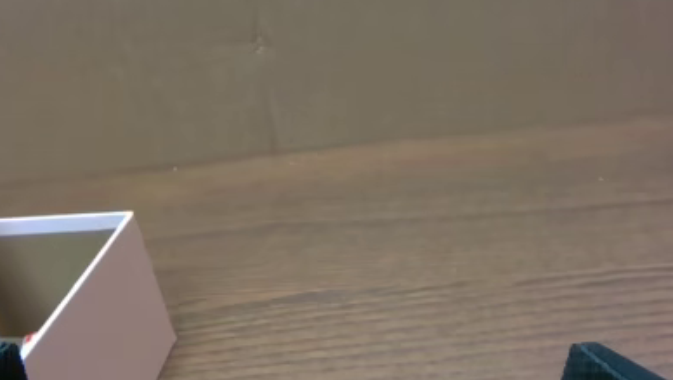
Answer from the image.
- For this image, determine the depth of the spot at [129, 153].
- 64.3 cm
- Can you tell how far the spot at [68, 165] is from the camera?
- 65.3 cm
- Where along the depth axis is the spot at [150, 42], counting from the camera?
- 57.8 cm
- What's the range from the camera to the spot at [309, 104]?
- 61.0 cm
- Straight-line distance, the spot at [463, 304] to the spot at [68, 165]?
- 49.8 cm
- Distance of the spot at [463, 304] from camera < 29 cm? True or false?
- false
